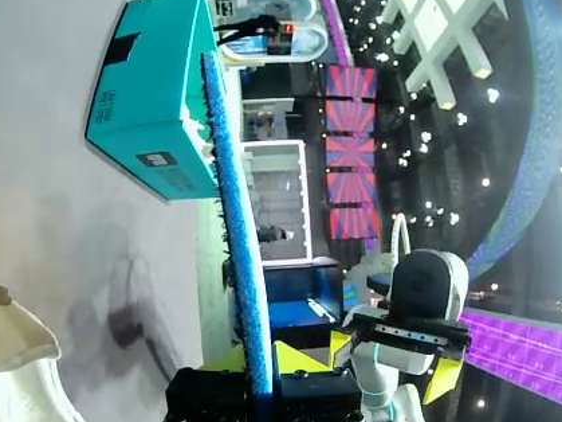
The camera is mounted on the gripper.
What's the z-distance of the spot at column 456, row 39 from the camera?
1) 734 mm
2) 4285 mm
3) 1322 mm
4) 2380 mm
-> 2
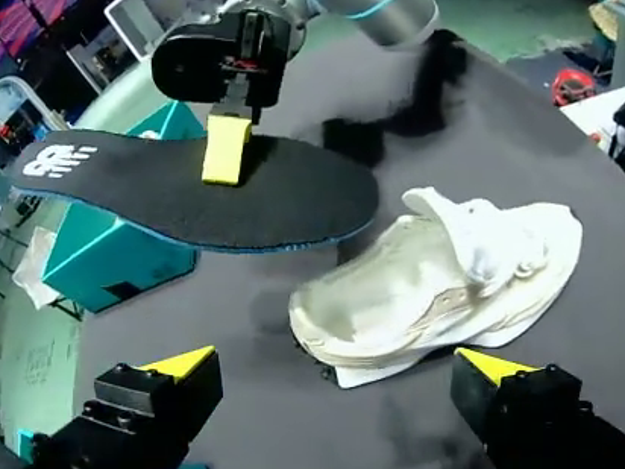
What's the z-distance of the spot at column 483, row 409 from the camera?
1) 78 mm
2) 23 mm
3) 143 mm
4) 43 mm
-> 1
